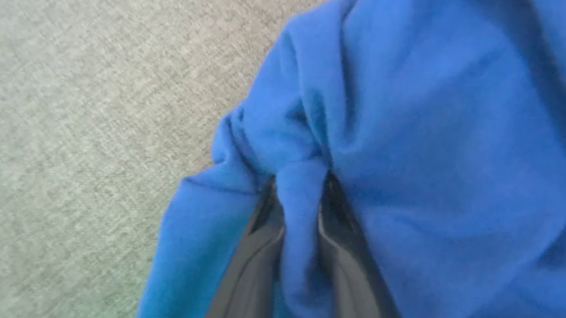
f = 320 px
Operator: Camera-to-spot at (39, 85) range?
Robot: 13cm
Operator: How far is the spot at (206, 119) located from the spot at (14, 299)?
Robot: 8cm
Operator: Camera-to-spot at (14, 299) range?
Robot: 10cm
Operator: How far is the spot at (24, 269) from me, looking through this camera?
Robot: 11cm
